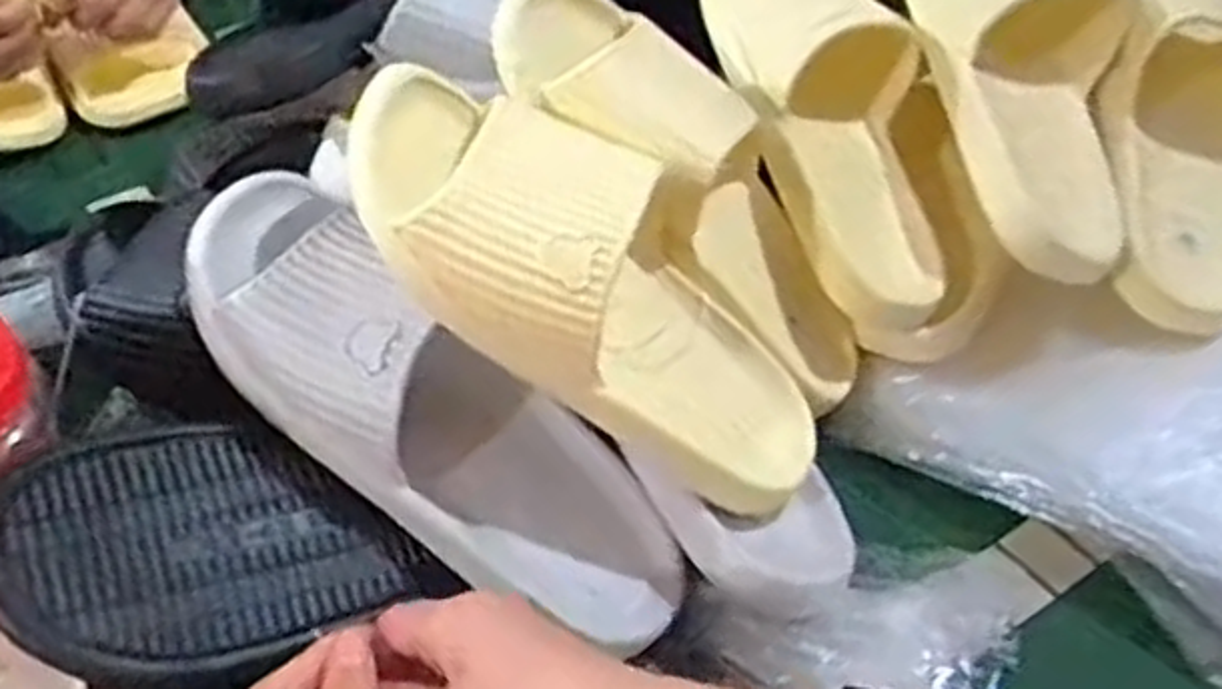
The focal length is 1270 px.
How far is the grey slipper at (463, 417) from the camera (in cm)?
56.3
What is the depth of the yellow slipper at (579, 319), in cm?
55.5
